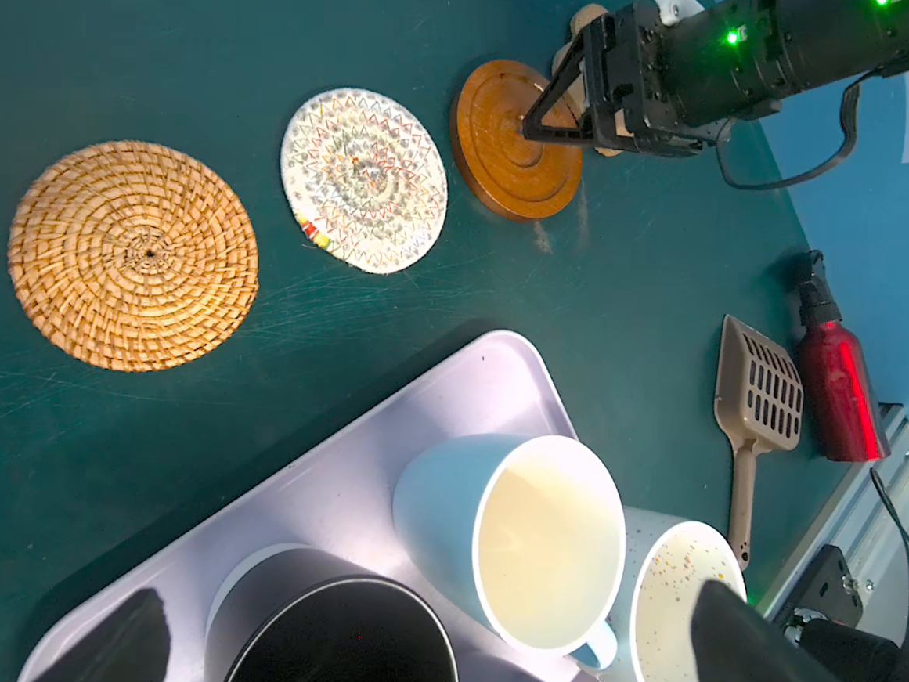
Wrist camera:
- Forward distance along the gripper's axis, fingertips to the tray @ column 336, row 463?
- roughly 0.157 meters
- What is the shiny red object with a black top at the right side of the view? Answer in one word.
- Bottle
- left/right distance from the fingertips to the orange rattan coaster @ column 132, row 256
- left 0.139 meters
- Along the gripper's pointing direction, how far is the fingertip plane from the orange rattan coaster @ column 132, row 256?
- roughly 0.176 meters
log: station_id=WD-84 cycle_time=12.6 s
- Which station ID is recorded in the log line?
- WD-84
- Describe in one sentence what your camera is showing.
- A dark green table holds three round mats or coasters, a pale tray with three cups, a beige slotted scoop and a red bottle, with a black robot arm reaching in from the top right.
